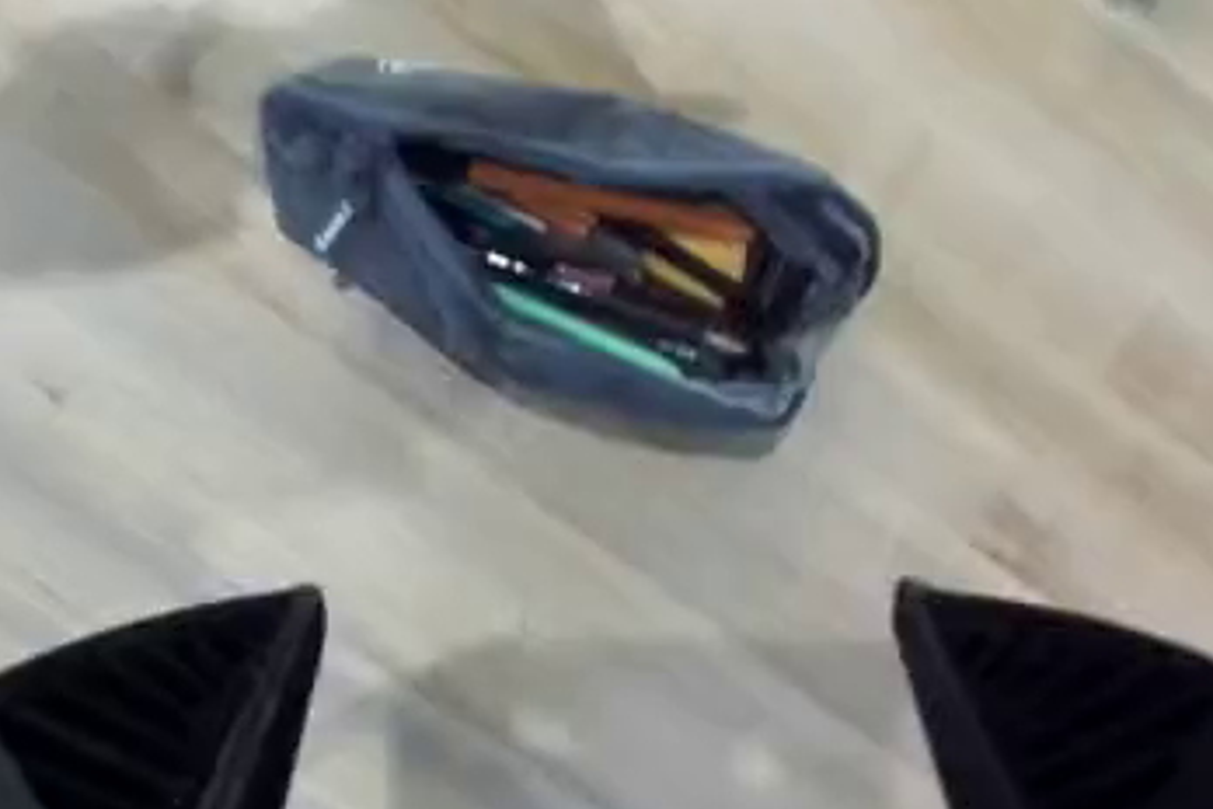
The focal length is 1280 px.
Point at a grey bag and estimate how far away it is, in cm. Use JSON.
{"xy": [350, 116], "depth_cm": 43.0}
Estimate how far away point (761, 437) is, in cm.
52.8
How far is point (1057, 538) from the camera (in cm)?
54.3
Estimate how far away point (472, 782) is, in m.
0.506
